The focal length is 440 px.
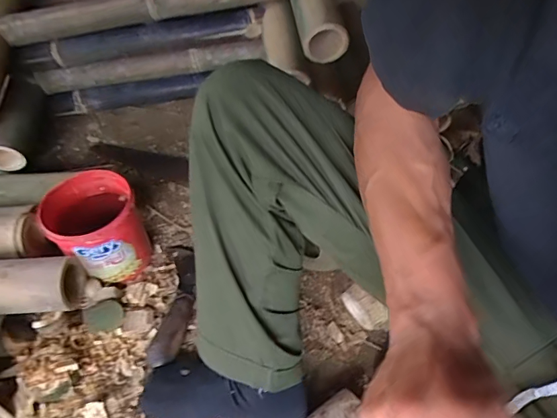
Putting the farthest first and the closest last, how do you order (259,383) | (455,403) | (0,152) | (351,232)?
(0,152)
(259,383)
(351,232)
(455,403)

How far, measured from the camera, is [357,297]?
2.108 ft

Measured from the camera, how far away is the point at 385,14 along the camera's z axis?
0.330 metres

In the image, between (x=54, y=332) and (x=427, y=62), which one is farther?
(x=54, y=332)

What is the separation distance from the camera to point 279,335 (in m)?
0.536

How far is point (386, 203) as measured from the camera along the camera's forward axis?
33.4 centimetres

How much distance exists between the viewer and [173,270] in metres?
0.762

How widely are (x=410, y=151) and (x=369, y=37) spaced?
9.4 cm

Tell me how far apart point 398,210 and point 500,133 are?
0.089m

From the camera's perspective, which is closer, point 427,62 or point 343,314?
point 427,62

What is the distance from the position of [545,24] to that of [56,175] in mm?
797

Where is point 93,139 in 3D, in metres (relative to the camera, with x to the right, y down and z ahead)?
(-0.410, -0.154, 0.975)

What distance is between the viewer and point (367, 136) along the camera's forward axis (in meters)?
0.362

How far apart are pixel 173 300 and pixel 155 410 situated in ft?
0.631

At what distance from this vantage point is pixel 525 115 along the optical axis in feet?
0.954

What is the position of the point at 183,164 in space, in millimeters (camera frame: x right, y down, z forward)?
(-206, -96, 954)

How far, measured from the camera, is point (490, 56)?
0.279 m

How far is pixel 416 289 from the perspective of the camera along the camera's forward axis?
29.8cm

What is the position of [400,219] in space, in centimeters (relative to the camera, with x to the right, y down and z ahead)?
(9.0, 0.8, 32.3)

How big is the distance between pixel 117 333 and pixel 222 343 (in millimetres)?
237

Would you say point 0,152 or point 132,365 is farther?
point 0,152

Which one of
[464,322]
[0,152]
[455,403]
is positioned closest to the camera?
[455,403]

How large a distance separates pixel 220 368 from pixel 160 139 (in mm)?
595
